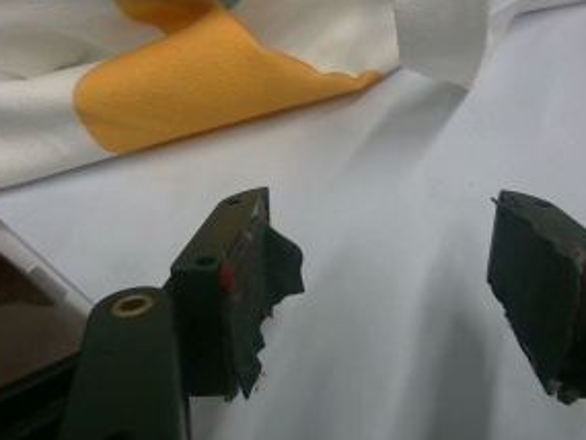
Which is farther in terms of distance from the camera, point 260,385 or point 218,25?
point 218,25

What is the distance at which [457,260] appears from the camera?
12.3cm

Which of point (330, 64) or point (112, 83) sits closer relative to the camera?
point (112, 83)

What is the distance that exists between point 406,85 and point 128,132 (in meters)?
0.099

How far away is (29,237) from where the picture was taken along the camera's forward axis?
0.476ft

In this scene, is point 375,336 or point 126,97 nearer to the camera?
point 375,336

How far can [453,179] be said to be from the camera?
0.139 m

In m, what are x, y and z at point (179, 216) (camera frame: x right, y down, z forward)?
(-0.034, -0.001, 0.143)

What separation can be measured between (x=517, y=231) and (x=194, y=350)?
2.43 inches

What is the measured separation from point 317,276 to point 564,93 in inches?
4.62

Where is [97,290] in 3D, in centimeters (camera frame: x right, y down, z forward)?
(-5.4, 2.0, 13.2)

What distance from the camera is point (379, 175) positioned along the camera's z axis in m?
0.144

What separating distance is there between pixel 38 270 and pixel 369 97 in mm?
124

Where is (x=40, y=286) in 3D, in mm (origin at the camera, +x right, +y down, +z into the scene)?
(-40, 11, 76)

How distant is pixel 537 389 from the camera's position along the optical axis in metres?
0.102

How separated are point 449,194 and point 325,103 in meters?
0.058

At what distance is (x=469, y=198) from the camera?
13.4cm

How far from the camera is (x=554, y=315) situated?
0.070 metres

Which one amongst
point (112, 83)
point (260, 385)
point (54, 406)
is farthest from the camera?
point (112, 83)

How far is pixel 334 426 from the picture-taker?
0.341 ft

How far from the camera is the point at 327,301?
12.2cm

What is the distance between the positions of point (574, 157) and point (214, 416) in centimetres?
13.4

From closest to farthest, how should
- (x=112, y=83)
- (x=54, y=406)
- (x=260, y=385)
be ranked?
(x=54, y=406)
(x=260, y=385)
(x=112, y=83)
